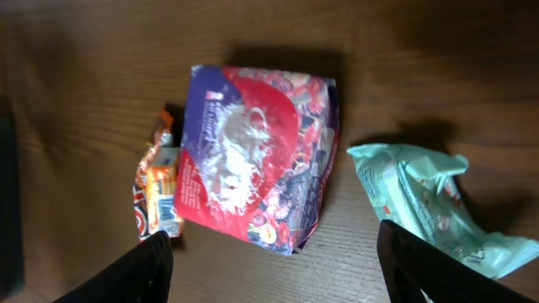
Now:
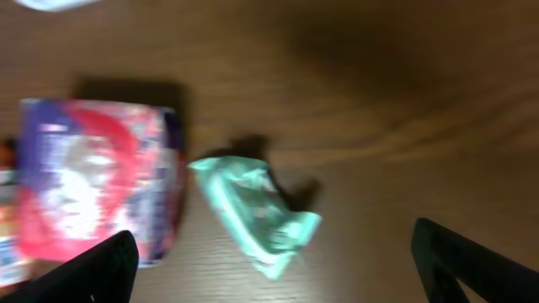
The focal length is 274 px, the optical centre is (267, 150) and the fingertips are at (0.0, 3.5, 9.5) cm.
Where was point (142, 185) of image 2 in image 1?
[299, 167]
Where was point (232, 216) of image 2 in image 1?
[407, 221]
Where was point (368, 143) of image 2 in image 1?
out of view
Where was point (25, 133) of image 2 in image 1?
[192, 100]
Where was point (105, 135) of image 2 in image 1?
[266, 107]
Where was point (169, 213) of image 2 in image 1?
[318, 201]
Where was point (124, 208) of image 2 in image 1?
[277, 189]
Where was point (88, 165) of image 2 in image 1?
[247, 138]
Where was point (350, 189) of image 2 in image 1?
out of view
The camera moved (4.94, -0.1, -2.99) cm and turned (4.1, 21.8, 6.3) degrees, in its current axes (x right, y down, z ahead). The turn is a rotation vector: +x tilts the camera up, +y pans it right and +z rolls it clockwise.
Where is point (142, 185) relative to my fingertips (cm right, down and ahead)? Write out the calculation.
Same point in image 1: (299, 167)
Lens distortion: small
With the camera's turn undone = (299, 167) rotated by (-4.1, -21.8, -6.3) degrees = (196, 190)
Shift in x = 196 - 142 = 54 px
Pixels from centre = 196 - 267 = -71 px
Depth = (focal length * move right - pixels from centre * move ahead) / shift = (274 * 4.94 - (-71) * (-2.99)) / 54 = (1353.56 - 212.29) / 54 = 1141.27 / 54 = 21.1 cm
Right of the camera = (x - centre x) * depth / focal length = (142 - 267) * 21.1 / 274 = -9.6 cm
Down from the camera = (y - centre y) * depth / focal length = (185 - 150) * 21.1 / 274 = 2.7 cm
From the fingertips = (right, down, depth) - fingertips = (-9.6, 2.7, 21.1) - (0.0, 3.5, 9.5) = (-9.6, -0.8, 11.6) cm
Between the fingers? no
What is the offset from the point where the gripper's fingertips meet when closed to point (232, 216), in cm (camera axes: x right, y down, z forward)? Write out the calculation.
Same point in image 1: (407, 221)
Lens distortion: small
With the camera's turn undone = (407, 221) rotated by (-4.1, -21.8, -6.3) degrees = (301, 224)
Shift in x = 301 - 232 = 69 px
Pixels from centre = 301 - 267 = 34 px
Depth = (focal length * move right - pixels from centre * move ahead) / shift = (274 * 4.94 - 34 * (-2.99)) / 69 = (1353.56 - (-101.66)) / 69 = 1455.22 / 69 = 21.1 cm
Right of the camera = (x - centre x) * depth / focal length = (232 - 267) * 21.1 / 274 = -2.7 cm
Down from the camera = (y - centre y) * depth / focal length = (216 - 150) * 21.1 / 274 = 5.1 cm
From the fingertips = (right, down, depth) - fingertips = (-2.7, 5.1, 21.1) - (0.0, 3.5, 9.5) = (-2.7, 1.6, 11.6) cm
Between the fingers? no
